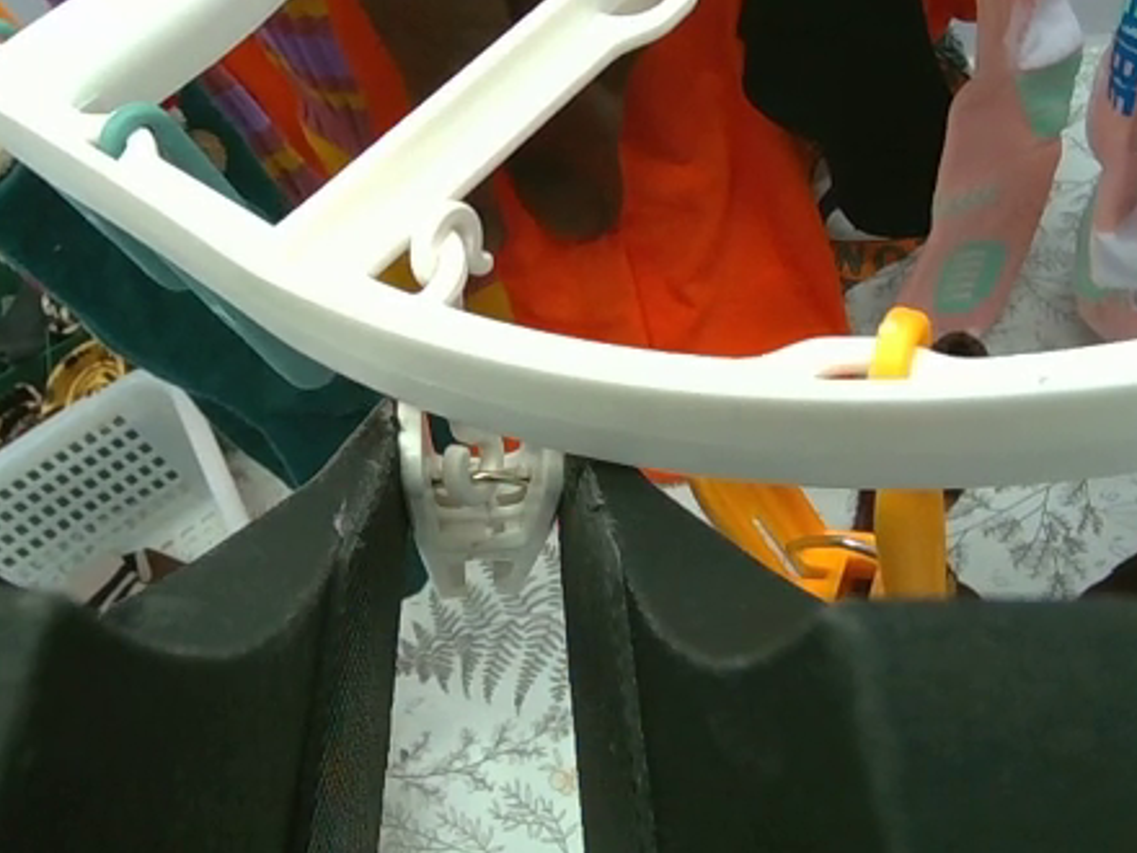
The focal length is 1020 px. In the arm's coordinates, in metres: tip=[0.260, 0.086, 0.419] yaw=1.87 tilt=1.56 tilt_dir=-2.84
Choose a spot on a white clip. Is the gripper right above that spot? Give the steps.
White clip: pixel (484, 489)
Spot straight below the gripper: (484, 424)
Error right in the picture ≈ 0.005 m
Error up in the picture ≈ -0.019 m
Picture right, in the arm's axes = (cos(yaw), sin(yaw)) = (cos(1.87), sin(1.87)) = (-0.295, 0.956)
Picture up, in the arm's axes = (-sin(yaw), cos(yaw)) = (-0.956, -0.295)
Move = error right × picture right + error up × picture up = 0.005 × (-0.295, 0.956) + (-0.019) × (-0.956, -0.295) = (0.017, 0.010) m
New position = tip + move = (0.260, 0.086) + (0.017, 0.010) = (0.277, 0.096) m
Length of the move = √(0.017² + 0.010²) = 0.01972 m
Lined up (within 0.02 m)? 0.01972 < 0.02, so yes
